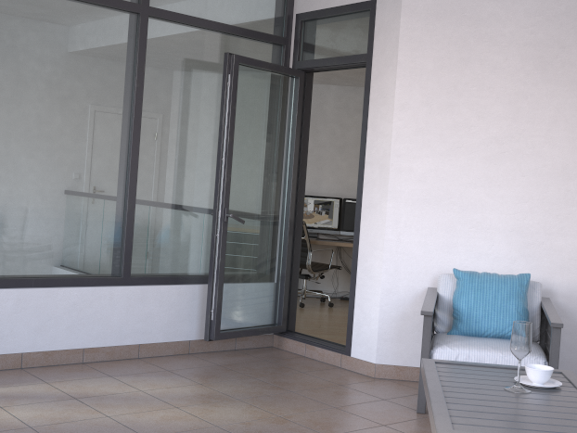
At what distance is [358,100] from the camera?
10343mm

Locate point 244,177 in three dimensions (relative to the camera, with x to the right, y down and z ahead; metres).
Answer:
(-0.31, -0.28, 5.96)

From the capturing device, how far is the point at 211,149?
608 centimetres

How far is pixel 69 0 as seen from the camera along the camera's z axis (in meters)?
5.35

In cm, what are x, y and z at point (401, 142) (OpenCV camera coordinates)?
(76, -50, 550)

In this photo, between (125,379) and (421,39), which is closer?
(125,379)

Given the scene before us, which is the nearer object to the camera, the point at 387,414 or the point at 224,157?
the point at 387,414

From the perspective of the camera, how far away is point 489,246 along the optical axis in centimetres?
544

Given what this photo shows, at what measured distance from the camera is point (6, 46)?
16.8 ft

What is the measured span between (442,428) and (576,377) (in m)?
1.23

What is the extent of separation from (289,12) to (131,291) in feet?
8.06

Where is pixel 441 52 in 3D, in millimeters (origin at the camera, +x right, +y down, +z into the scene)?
(1024, -1103, 5452)

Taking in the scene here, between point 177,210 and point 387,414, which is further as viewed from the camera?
point 177,210

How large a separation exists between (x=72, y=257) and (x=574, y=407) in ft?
11.4

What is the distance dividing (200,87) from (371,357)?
89.4 inches

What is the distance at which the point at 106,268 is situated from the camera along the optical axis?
18.5 feet

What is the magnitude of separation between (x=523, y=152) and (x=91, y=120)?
113 inches

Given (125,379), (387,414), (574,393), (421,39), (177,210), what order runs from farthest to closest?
(177,210)
(421,39)
(125,379)
(387,414)
(574,393)

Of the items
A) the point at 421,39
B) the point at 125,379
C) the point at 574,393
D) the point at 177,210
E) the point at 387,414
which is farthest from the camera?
the point at 177,210

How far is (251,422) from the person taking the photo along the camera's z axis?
4352mm

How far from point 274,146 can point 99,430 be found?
2.73 meters

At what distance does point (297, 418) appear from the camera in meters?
4.47

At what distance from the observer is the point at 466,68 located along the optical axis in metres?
5.43
